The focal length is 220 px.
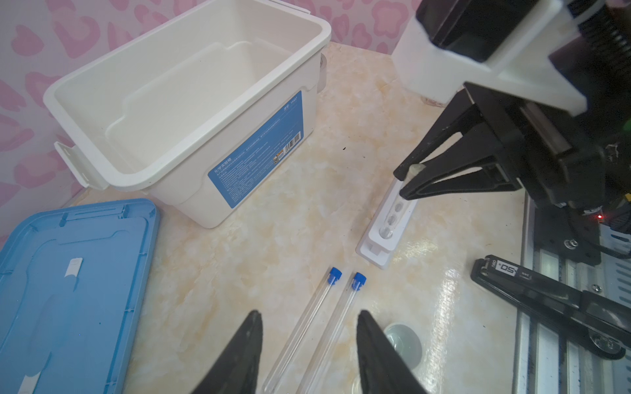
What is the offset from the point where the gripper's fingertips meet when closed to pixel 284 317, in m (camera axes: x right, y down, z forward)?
(-0.029, 0.102, 0.201)

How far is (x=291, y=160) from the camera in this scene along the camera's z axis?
421 mm

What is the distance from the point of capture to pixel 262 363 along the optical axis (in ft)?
0.896

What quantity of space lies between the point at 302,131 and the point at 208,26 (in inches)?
9.06

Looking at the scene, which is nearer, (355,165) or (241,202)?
(241,202)

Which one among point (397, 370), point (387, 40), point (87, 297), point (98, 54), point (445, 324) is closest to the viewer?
point (397, 370)

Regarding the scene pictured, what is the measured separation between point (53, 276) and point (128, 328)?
0.547 ft

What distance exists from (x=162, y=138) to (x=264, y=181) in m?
0.202

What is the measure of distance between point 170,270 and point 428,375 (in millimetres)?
371

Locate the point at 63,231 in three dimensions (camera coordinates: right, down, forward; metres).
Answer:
(-0.410, 0.056, 0.372)

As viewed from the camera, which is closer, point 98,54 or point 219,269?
point 219,269

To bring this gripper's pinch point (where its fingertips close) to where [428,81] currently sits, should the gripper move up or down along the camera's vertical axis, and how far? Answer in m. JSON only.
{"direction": "up", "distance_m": 0.100}

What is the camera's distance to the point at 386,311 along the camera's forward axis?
0.957ft

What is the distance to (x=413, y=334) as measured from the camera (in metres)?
0.248

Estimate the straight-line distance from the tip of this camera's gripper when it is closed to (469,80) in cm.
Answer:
12.5

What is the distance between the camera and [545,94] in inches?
4.11

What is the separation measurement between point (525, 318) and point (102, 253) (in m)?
0.605

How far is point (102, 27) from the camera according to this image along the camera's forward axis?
39.1 cm

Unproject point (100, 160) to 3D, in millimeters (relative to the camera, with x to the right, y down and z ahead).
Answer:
(-200, -32, 214)

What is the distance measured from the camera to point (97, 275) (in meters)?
0.332

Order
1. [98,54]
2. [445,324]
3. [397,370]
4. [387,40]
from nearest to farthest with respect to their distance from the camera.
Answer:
1. [397,370]
2. [445,324]
3. [98,54]
4. [387,40]

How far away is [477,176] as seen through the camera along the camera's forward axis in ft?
0.569

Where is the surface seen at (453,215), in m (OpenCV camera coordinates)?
(0.231, 0.028, 0.348)

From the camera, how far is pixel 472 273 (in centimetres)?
30.2

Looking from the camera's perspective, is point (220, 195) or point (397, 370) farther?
point (220, 195)

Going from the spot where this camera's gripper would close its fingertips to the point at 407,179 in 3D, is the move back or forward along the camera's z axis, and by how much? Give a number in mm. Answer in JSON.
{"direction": "forward", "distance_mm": 102}

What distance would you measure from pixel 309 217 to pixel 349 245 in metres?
0.076
